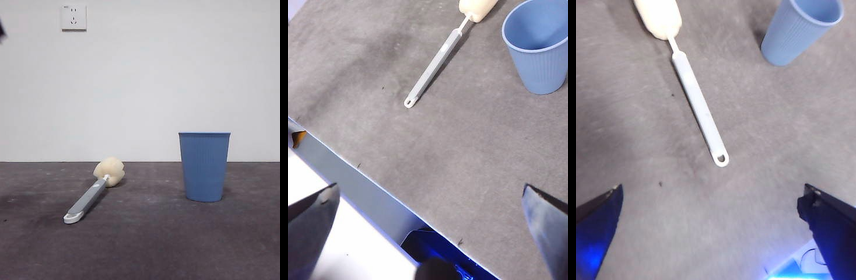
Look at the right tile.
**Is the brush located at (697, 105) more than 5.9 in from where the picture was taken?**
yep

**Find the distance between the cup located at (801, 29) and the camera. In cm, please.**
35 cm

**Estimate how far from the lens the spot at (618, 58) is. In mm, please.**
350 mm

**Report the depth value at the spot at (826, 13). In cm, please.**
38 cm

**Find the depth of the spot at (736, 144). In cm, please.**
36 cm

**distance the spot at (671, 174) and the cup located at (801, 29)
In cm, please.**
25 cm

